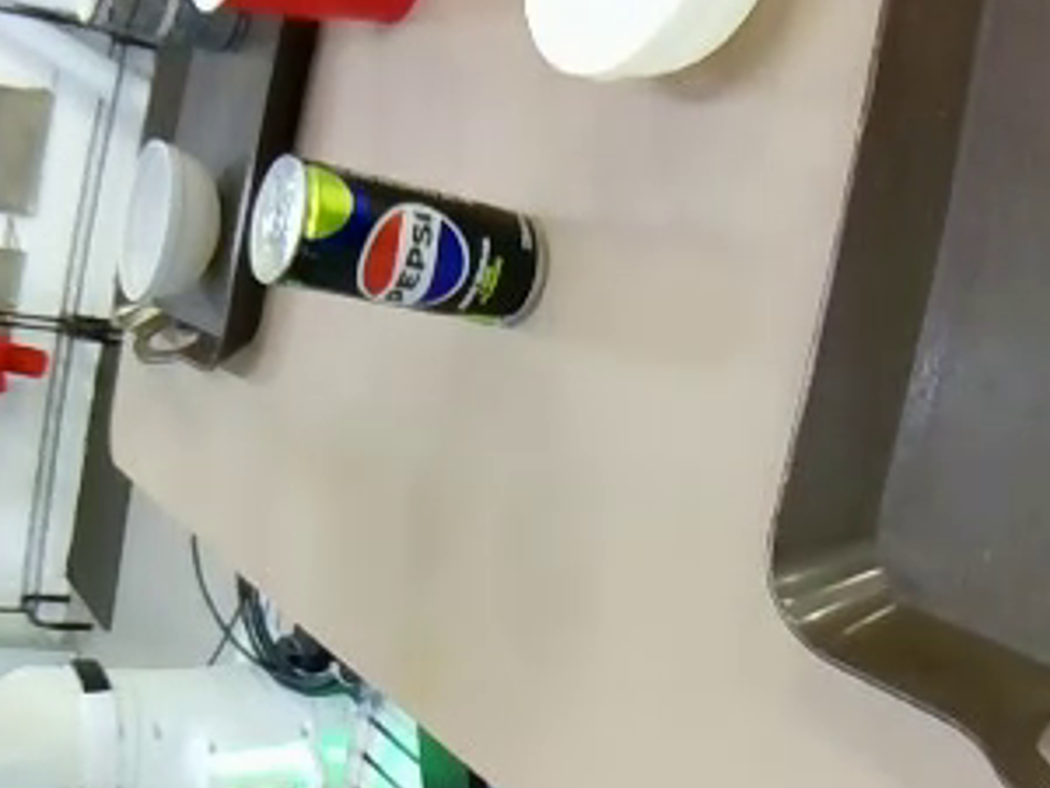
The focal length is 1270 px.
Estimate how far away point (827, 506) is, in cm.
36.8
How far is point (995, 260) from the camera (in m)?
0.34
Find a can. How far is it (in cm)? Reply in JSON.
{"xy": [344, 232], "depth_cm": 48.0}
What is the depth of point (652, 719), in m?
0.45
